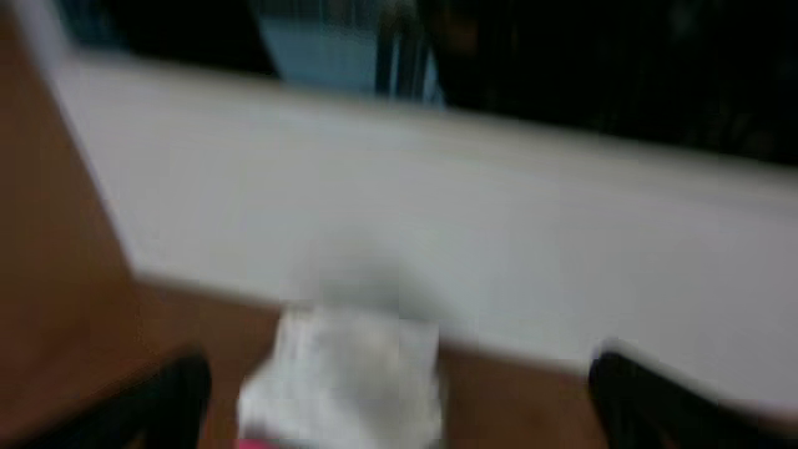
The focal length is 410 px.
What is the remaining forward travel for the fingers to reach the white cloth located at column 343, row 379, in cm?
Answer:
27.6cm
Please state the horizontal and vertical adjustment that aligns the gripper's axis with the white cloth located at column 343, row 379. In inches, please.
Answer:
Left by 2.7in, down by 11.8in
